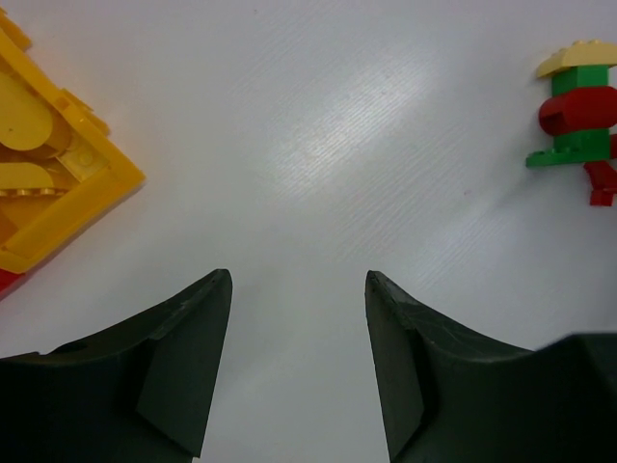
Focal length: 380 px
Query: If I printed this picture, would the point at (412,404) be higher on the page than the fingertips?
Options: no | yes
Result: no
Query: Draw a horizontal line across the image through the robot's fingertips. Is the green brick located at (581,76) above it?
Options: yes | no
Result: yes
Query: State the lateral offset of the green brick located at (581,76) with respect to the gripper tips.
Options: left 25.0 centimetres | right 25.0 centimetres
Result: right 25.0 centimetres
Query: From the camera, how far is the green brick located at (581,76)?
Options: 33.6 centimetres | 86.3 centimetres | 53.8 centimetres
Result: 33.6 centimetres
